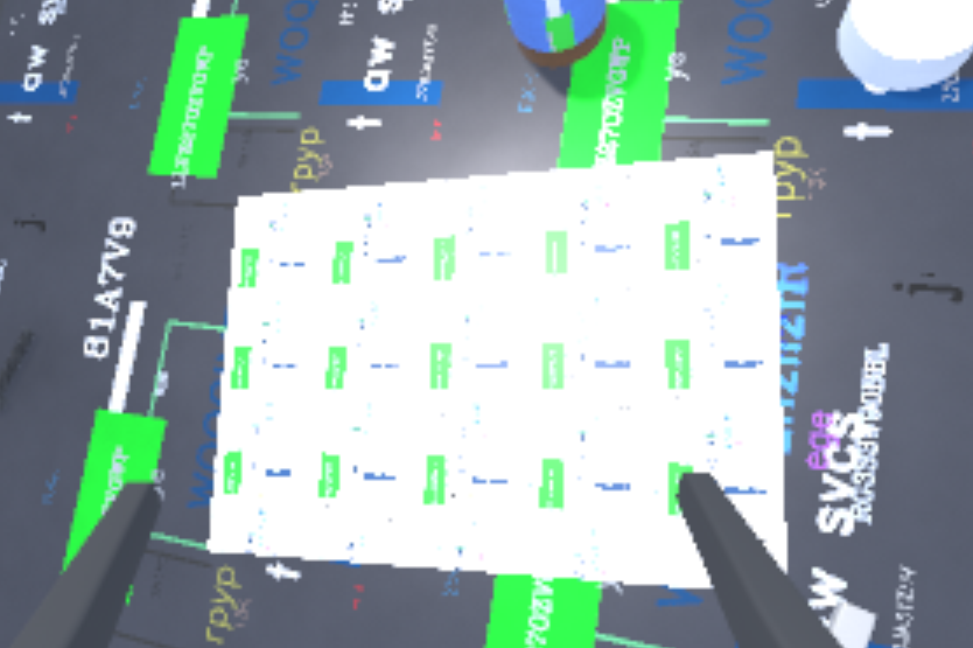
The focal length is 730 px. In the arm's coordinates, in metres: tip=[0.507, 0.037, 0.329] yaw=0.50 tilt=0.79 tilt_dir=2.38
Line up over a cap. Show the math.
Cap: at (918, 15)
Going straight down, the gripper lands at: (553, 494)
Error right in the image: about 0.173 m
Error up in the image: about 0.206 m
Image right, in the arm's axes = (cos(yaw), sin(yaw)) = (cos(0.50), sin(0.50)) = (0.878, 0.479)
Image up, in the arm's axes = (-sin(yaw), cos(yaw)) = (-0.479, 0.878)
Move = error right * image right + error up * image up = 0.173 * (0.878, 0.479) + 0.206 * (-0.479, 0.878) = (0.053, 0.264) m
New position = tip + move = (0.507, 0.037) + (0.053, 0.264) = (0.560, 0.301) m
Length of the move = sqrt(0.053^2 + 0.264^2) = 0.269 m
Lined up before moving (within 0.02 m)? 0.269 >= 0.02, so no
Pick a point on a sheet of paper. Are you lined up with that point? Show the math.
Sheet of paper: at (505, 369)
Going straight down, the gripper lands at: (553, 494)
Error right in the image: about -0.022 m
Error up in the image: about 0.064 m
Image right, in the arm's axes = (cos(yaw), sin(yaw)) = (cos(0.50), sin(0.50)) = (0.878, 0.479)
Image up, in the arm's axes = (-sin(yaw), cos(yaw)) = (-0.479, 0.878)
Move = error right * image right + error up * image up = -0.022 * (0.878, 0.479) + 0.064 * (-0.479, 0.878) = (-0.050, 0.046) m
New position = tip + move = (0.507, 0.037) + (-0.050, 0.046) = (0.457, 0.083) m
Length of the move = sqrt((-0.050)^2 + 0.046^2) = 0.068 m
Lined up (within 0.02 m)? 0.068 >= 0.02, so no
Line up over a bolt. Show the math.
Bolt: at (5, 376)
Going straight down, the gripper lands at: (553, 494)
Error right in the image: about -0.339 m
Error up in the image: about 0.079 m
Image right, in the arm's axes = (cos(yaw), sin(yaw)) = (cos(0.50), sin(0.50)) = (0.878, 0.479)
Image up, in the arm's axes = (-sin(yaw), cos(yaw)) = (-0.479, 0.878)
Move = error right * image right + error up * image up = -0.339 * (0.878, 0.479) + 0.079 * (-0.479, 0.878) = (-0.335, -0.093) m
New position = tip + move = (0.507, 0.037) + (-0.335, -0.093) = (0.172, -0.056) m
Length of the move = sqrt((-0.335)^2 + (-0.093)^2) = 0.348 m
Lined up before moving (within 0.02 m)? 0.348 >= 0.02, so no
